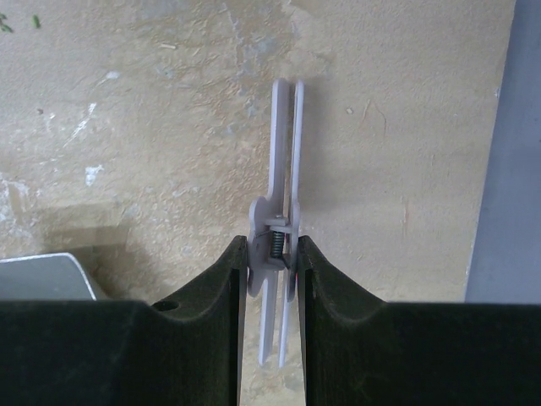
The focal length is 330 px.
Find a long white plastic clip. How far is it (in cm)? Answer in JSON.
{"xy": [273, 227], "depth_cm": 14.6}
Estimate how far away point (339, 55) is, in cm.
16.4
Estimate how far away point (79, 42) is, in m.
0.154
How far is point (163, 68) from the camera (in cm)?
16.0
